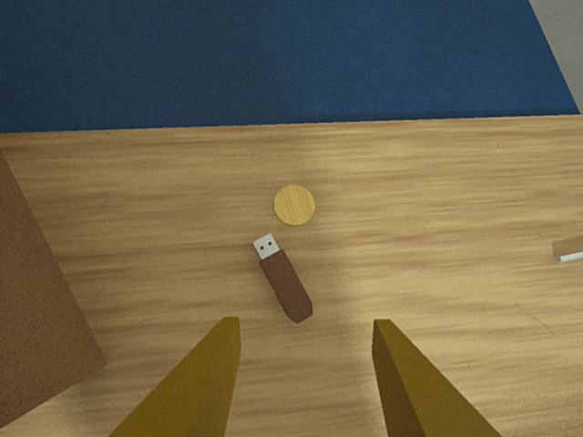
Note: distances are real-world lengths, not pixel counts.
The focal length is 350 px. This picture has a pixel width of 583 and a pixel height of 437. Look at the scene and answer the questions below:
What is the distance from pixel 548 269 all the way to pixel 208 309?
22.1cm

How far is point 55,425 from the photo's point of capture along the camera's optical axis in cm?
18.2

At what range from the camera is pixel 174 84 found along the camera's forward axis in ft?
0.738

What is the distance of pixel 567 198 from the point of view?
0.792 feet

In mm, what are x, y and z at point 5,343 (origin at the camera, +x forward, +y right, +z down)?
(127, -104, 46)

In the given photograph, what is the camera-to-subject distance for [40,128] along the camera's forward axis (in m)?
0.210

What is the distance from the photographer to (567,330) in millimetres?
225

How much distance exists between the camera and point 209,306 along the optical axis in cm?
20.1

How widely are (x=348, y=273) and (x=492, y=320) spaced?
97mm

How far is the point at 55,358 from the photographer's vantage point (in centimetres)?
15.0

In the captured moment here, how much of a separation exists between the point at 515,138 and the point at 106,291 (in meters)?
0.282

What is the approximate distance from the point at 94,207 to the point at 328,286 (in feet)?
0.477

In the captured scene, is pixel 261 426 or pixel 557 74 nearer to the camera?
pixel 261 426

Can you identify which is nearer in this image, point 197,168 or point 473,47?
point 197,168

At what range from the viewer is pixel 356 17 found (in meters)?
0.250

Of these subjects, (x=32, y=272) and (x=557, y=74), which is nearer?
(x=32, y=272)

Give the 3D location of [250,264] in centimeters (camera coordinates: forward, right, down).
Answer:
(20.8, -2.5, 2.7)
